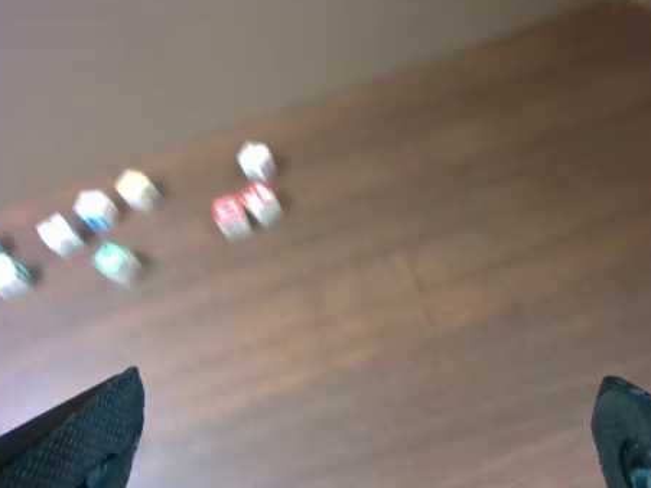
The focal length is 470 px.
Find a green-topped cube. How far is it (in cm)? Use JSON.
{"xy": [117, 263], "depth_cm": 51.1}
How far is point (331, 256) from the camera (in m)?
0.508
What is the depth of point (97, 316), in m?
0.507
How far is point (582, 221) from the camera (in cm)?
48.8
